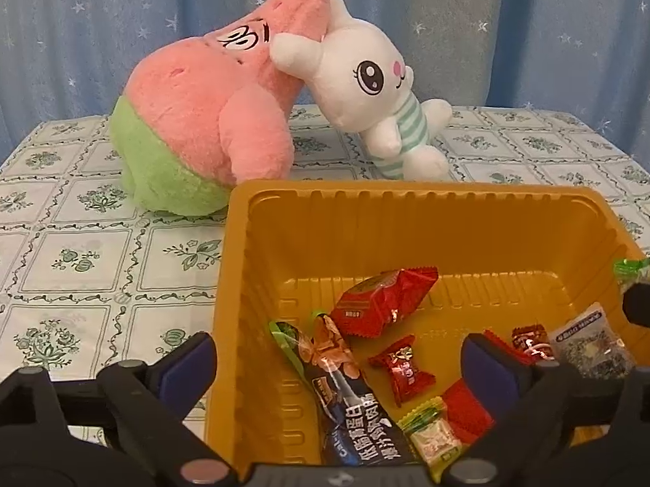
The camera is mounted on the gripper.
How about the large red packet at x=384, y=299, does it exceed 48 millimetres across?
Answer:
no
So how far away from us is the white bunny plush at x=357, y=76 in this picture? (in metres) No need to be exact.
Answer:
0.35 metres
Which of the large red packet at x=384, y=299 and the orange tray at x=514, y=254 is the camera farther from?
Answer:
the orange tray
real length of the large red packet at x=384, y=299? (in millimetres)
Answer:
69 millimetres
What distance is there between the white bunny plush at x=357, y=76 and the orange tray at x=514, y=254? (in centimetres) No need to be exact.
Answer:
18 centimetres
